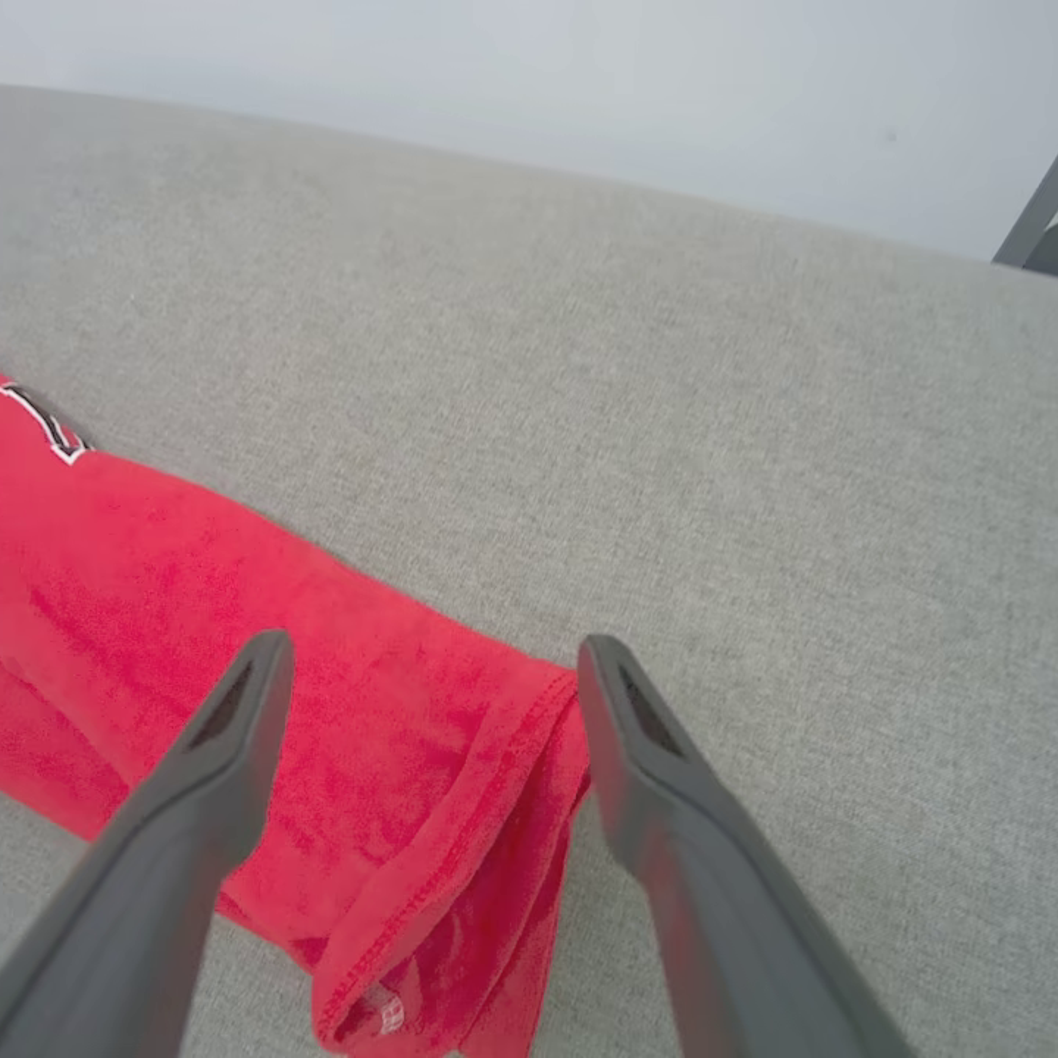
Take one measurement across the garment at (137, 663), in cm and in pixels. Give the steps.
Real size ≈ 12.0 cm
Endpoints: (48, 818), (232, 502)
Size in the image = √((232 - 48)² + (818 - 502)²) = 366 px
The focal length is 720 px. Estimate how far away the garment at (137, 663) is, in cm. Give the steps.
Depth = focal length × real size / size in the image = 720 × 12.0 / 366 = 23.6 cm
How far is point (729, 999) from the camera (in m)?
0.060
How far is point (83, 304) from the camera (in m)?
0.355
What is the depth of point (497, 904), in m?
0.195
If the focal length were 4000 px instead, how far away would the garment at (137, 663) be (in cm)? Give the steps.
Depth = focal length × real size / size in the image = 4000 × 12.0 / 366 = 131.1 cm
